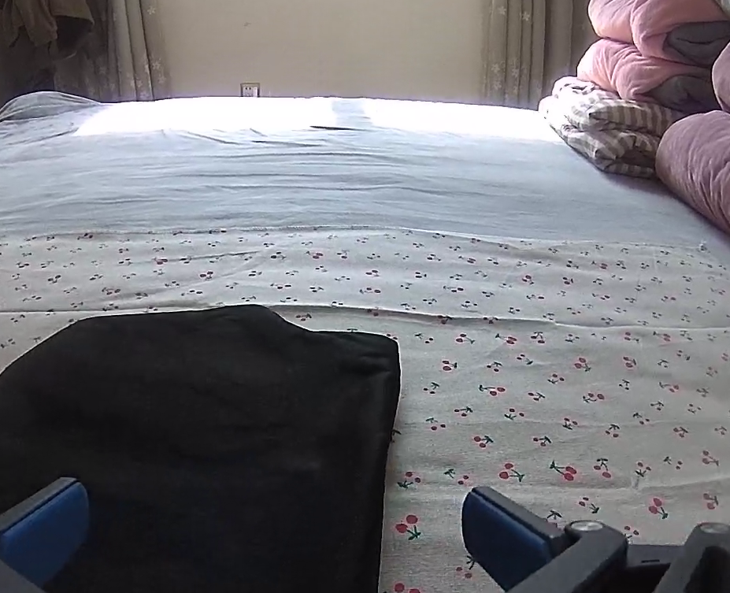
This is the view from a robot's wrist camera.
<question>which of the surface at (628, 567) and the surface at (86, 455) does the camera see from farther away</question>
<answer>The surface at (86, 455)</answer>
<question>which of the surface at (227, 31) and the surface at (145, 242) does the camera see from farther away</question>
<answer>The surface at (227, 31)</answer>
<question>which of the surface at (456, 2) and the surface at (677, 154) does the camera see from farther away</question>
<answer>The surface at (456, 2)</answer>
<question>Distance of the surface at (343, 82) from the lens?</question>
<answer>Approx. 95.6 inches</answer>
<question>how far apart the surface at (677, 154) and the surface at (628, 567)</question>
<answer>Approx. 33.9 inches</answer>
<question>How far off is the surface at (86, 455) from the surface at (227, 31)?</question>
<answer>Approx. 94.9 inches</answer>
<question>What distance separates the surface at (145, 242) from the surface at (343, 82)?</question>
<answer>Approx. 79.1 inches</answer>
